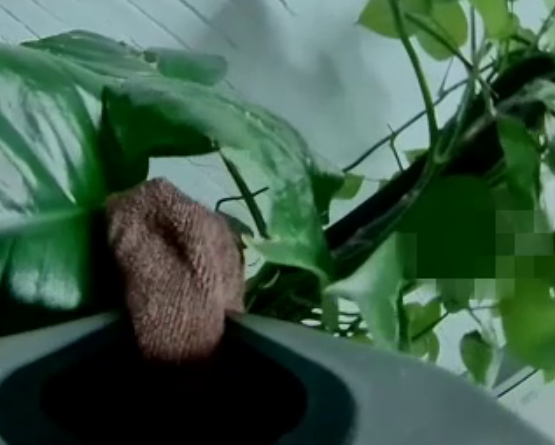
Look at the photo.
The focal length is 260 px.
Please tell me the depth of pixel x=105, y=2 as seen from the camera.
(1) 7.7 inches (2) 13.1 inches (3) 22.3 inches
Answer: 2
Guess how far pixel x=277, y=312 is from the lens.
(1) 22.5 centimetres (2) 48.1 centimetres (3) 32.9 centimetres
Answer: 3
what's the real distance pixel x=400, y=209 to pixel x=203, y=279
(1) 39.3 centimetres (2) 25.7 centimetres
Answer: 2
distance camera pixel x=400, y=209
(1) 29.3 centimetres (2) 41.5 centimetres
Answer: 1
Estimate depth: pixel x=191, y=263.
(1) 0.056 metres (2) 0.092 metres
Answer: 2
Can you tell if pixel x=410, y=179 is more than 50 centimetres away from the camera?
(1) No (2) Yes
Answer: 1
